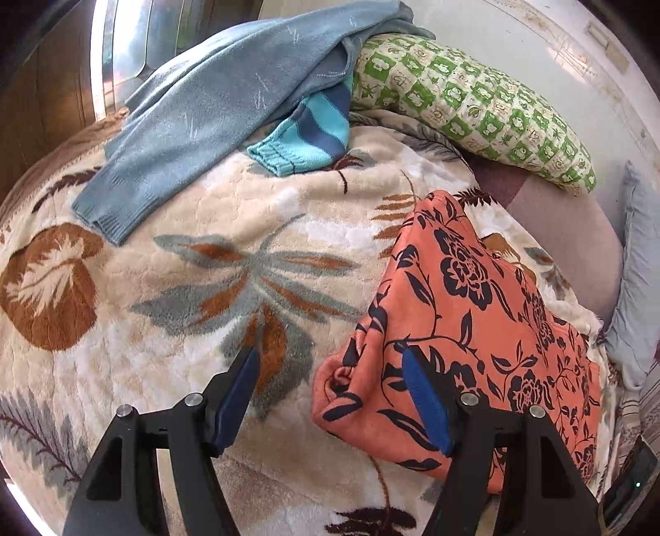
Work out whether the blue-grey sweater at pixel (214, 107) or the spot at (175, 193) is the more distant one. The blue-grey sweater at pixel (214, 107).
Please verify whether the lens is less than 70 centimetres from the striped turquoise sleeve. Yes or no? Yes.
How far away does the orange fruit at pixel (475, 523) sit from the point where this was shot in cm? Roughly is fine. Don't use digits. Not visible.
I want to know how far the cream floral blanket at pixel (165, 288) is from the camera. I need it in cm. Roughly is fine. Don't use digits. Fifteen centimetres.
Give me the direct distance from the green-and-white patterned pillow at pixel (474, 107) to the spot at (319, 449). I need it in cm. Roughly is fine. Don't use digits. Forty-six centimetres.
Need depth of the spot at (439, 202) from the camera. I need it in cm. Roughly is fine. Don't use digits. Twenty-four centimetres.
